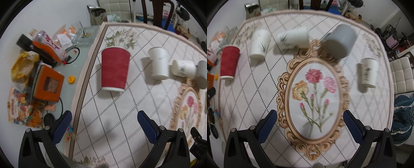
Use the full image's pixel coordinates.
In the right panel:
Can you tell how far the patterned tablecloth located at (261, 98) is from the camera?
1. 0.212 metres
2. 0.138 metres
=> 1
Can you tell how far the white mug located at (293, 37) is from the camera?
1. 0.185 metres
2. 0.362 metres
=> 1
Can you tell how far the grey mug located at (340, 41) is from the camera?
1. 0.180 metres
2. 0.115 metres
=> 1
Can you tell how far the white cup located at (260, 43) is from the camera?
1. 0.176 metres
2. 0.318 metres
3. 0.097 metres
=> 1
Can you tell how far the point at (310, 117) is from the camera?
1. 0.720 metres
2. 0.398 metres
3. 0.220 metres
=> 3
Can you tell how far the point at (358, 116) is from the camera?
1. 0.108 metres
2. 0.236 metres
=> 2
